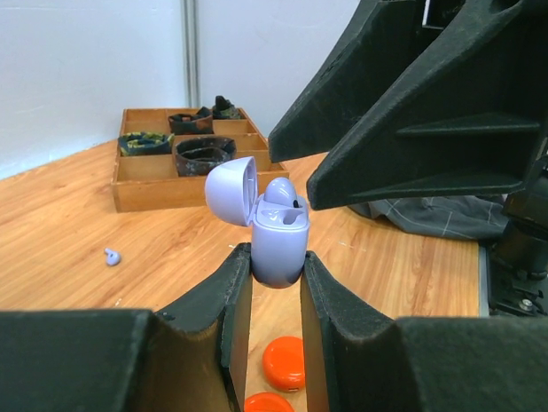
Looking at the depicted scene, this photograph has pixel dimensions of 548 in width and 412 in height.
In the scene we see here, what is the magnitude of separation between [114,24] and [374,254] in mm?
660

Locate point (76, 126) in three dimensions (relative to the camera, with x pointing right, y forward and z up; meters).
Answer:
(-0.386, 0.680, 0.155)

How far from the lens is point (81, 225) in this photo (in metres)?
0.472

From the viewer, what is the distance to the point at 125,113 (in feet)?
2.388

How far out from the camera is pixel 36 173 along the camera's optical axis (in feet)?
1.904

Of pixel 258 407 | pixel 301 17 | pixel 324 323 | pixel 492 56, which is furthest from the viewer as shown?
pixel 301 17

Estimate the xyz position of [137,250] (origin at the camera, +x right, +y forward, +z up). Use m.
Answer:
(-0.171, 0.435, -0.056)

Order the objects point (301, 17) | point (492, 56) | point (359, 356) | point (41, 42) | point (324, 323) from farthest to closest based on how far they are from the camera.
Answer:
1. point (301, 17)
2. point (41, 42)
3. point (492, 56)
4. point (324, 323)
5. point (359, 356)

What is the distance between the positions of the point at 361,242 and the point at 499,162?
36.9cm

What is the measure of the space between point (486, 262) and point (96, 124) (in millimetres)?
748

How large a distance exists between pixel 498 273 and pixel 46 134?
76.3cm

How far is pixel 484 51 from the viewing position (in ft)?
0.338

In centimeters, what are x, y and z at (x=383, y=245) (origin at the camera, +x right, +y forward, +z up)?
(15.4, 48.4, -5.6)

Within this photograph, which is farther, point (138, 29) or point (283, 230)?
point (138, 29)

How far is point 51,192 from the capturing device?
535mm

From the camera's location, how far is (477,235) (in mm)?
498

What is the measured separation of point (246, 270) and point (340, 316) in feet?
0.158

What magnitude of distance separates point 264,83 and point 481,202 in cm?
55.4

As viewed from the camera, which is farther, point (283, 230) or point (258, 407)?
point (258, 407)

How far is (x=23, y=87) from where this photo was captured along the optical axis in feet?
1.890

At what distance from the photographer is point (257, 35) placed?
805 mm

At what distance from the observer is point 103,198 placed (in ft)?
1.745

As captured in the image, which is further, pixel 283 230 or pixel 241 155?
pixel 241 155
